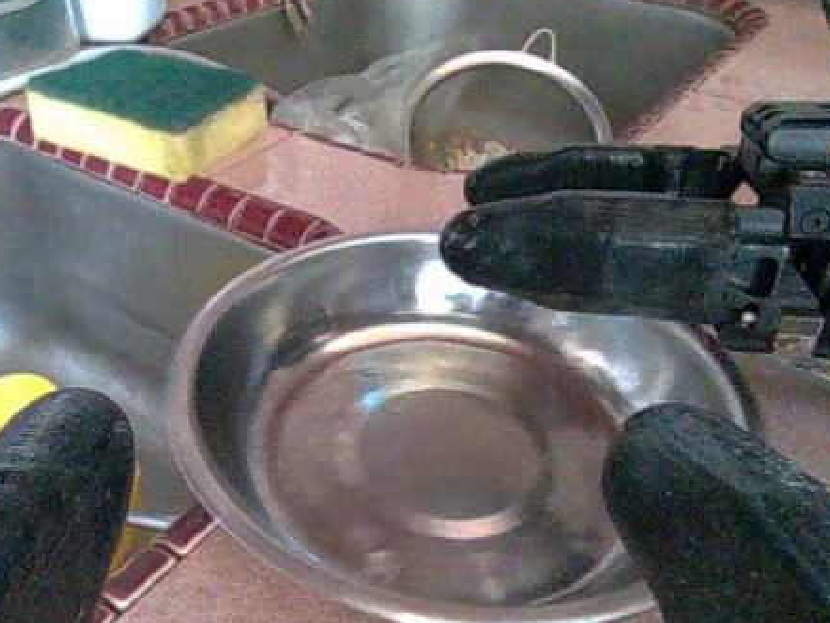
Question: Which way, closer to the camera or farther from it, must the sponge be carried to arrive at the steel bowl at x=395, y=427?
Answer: closer

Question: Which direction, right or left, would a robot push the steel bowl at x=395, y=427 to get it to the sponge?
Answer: left

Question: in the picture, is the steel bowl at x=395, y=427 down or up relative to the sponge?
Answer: down

